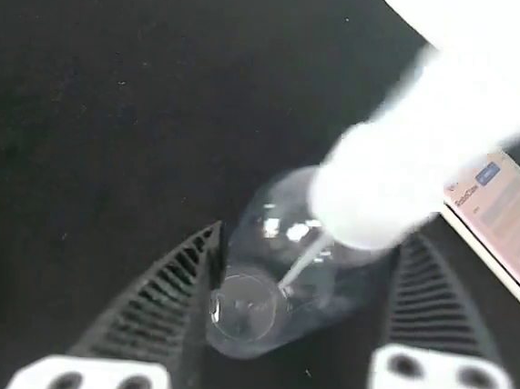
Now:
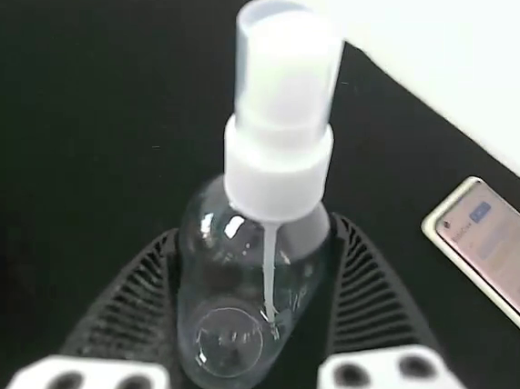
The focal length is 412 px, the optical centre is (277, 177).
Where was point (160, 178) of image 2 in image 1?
[127, 123]
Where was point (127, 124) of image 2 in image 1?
[89, 55]
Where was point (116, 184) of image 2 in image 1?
[73, 128]
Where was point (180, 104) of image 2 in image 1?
[154, 35]
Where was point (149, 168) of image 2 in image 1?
[114, 110]
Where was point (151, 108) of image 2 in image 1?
[118, 38]
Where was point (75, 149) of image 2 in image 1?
[24, 84]
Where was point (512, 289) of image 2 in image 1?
[515, 259]
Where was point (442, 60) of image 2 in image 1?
out of view
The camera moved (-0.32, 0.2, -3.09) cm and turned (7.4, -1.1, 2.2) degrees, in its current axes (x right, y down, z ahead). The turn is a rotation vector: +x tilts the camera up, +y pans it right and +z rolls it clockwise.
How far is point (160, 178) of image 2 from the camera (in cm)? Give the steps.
Match in image 1: (127, 123)
Lens distortion: small
Corrected for the turn = (127, 123) rotated by (-7.4, 1.1, -2.2) degrees = (136, 182)
Shift in x = 136 − 160 = -24 px
Pixels from centre = 136 − 277 = -141 px
Depth = (focal length × move right − pixels from centre × move ahead) / shift = (412 × (-0.32) − (-141) × (-3.09)) / (-24) = (-131.84 − 435.69) / (-24) = -567.53 / (-24) = 23.6 cm
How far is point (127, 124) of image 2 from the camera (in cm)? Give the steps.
Match in image 1: (89, 55)
Lens distortion: small
Corrected for the turn = (89, 55) rotated by (-7.4, 1.1, -2.2) degrees = (100, 119)
Shift in x = 100 − 127 = -27 px
Pixels from centre = 100 − 277 = -177 px
Depth = (focal length × move right − pixels from centre × move ahead) / shift = (412 × (-0.32) − (-177) × (-3.09)) / (-27) = (-131.84 − 546.93) / (-27) = -678.77 / (-27) = 25.1 cm
